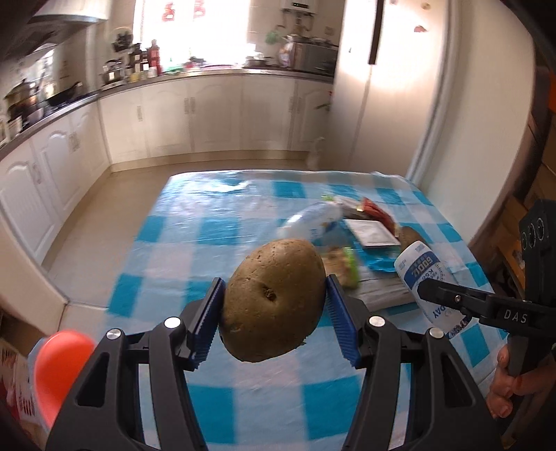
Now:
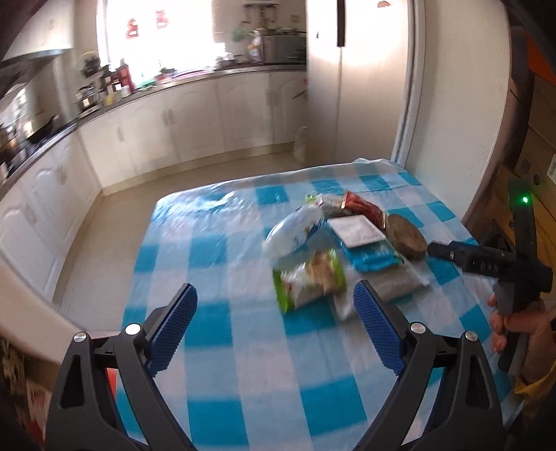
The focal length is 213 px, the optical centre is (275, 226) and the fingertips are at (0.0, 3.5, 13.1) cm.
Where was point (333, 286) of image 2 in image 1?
[347, 282]
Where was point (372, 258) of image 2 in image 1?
[385, 261]
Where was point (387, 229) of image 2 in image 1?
[400, 238]
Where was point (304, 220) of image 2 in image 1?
[324, 214]
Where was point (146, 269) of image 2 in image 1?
[150, 240]
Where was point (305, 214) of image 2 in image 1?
[326, 209]
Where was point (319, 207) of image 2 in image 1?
[338, 206]
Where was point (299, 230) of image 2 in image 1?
[318, 223]
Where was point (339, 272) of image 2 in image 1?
[354, 269]
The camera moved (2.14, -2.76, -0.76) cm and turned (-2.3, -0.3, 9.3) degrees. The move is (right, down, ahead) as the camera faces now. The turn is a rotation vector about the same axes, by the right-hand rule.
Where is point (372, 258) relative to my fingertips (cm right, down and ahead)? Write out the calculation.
Match in image 1: (385, 261)
Lens distortion: significant, but it mostly cancels in the depth
With the camera's turn undone = (385, 261) rotated by (2.3, 0.3, -9.3) degrees = (389, 234)
Disparity in y = 234 - 258 = -24 px
Pixels from centre = 234 - 226 = 8 px
Depth = (focal length × move down - pixels from centre × move ahead) / disparity = (213 × (-2.76) - 8 × (-0.76)) / (-24) = (-587.88 - (-6.08)) / (-24) = -581.8 / (-24) = 24.2 cm
Right of the camera ≈ 12.0 cm
Down from the camera ≈ 4.0 cm
Offset = (right, down, depth) - fingertips = (12.0, 4.0, 24.2) - (0.0, 3.5, 13.1) = (12.0, 0.5, 11.1) cm
If I closed now, would that point be between the fingertips? no
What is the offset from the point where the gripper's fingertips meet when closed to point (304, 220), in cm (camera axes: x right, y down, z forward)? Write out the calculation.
Match in image 1: (324, 214)
Lens distortion: small
With the camera's turn undone = (324, 214) rotated by (2.3, 0.3, -9.3) degrees = (322, 198)
Disparity in y = 198 - 220 = -22 px
Pixels from centre = 198 - 226 = -28 px
Depth = (focal length × move down - pixels from centre × move ahead) / disparity = (213 × (-2.76) - (-28) × (-0.76)) / (-22) = (-587.88 - 21.28) / (-22) = -609.16 / (-22) = 27.7 cm
Right of the camera = (x - centre x) × depth / focal length = (304 - 275) × 27.7 / 213 = 3.8 cm
Down from the camera = (y - centre y) × depth / focal length = (220 - 226) × 27.7 / 213 = -0.8 cm
Offset = (right, down, depth) - fingertips = (3.8, -0.8, 27.7) - (0.0, 3.5, 13.1) = (3.8, -4.3, 14.6) cm
If I closed now, would that point be between the fingertips? no
